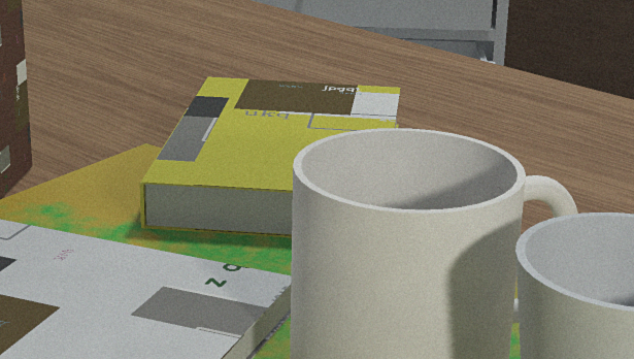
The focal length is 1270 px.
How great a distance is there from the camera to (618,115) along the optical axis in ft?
2.76

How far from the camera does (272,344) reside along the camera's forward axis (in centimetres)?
54.4

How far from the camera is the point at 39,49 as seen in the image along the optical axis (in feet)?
3.13

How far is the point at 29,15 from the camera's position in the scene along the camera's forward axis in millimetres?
1041

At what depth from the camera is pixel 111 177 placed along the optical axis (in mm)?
716

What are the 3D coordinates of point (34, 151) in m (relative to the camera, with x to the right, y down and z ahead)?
(-0.167, -0.017, 0.755)

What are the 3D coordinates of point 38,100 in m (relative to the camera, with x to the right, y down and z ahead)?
(-0.184, -0.052, 0.842)

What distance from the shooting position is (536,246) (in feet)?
1.42

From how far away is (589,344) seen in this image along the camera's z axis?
38.9cm

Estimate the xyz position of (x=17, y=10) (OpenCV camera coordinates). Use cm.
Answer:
(-16.1, -9.1, 68.6)

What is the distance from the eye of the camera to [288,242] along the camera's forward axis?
641 mm

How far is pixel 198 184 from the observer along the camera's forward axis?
0.64 meters
